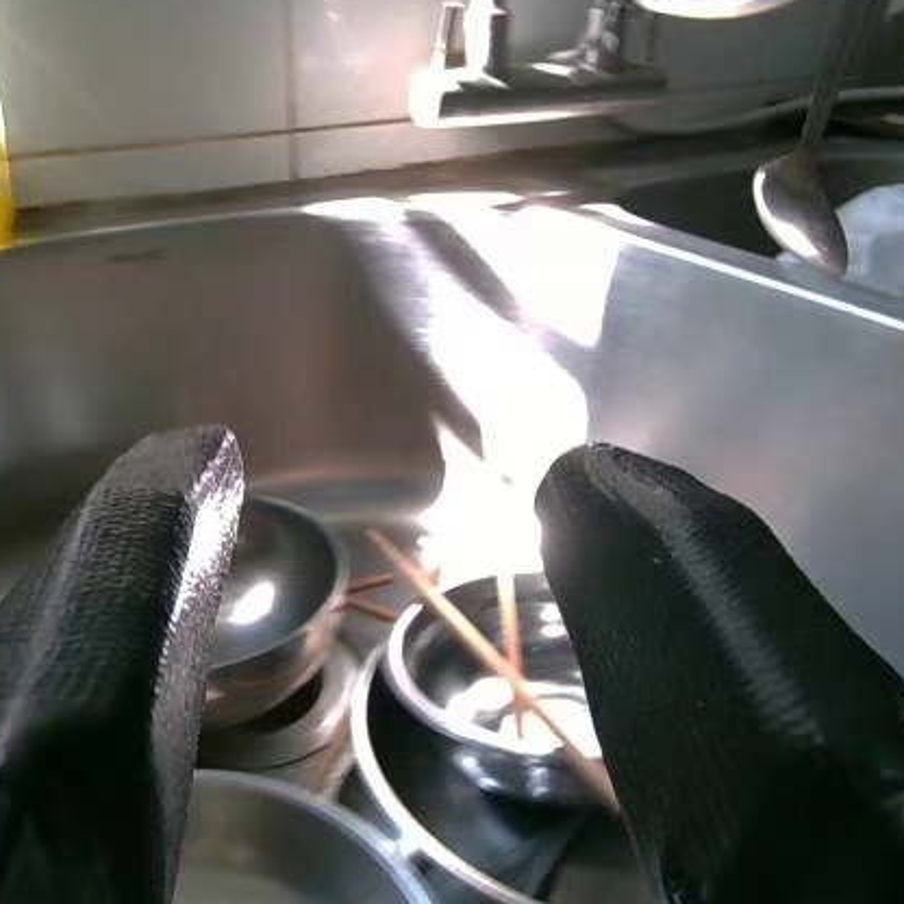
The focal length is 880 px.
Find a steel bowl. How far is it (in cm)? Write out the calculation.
Location: (287, 576)
Endpoints: (255, 715), (303, 512)
Apparent size = √((303 - 255)² + (715 - 512)²) = 209 px
Physical size ≈ 11.0 cm
Distance = focal length · physical size / apparent size = 880 · 11.0 / 209 = 46.3 cm
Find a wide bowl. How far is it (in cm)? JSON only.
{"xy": [268, 844], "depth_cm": 29.7}
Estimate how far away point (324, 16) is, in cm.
55.3
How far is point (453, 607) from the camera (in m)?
0.414
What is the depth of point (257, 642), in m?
0.430
